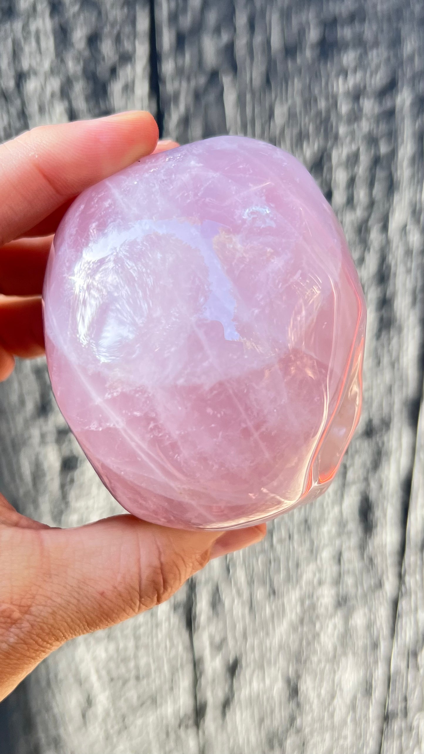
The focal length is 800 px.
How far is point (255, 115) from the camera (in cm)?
23.0
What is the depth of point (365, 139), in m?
0.235
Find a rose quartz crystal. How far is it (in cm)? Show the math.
Location: (207, 332)
Edges: (192, 146), (222, 525)
Size in the image = √((222 - 192)² + (525 - 146)²) = 380 px
Actual size ≈ 8.1 cm
Depth = focal length × actual size / size in the image = 800 × 8.1 / 380 = 17.1 cm
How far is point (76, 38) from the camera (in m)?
0.220
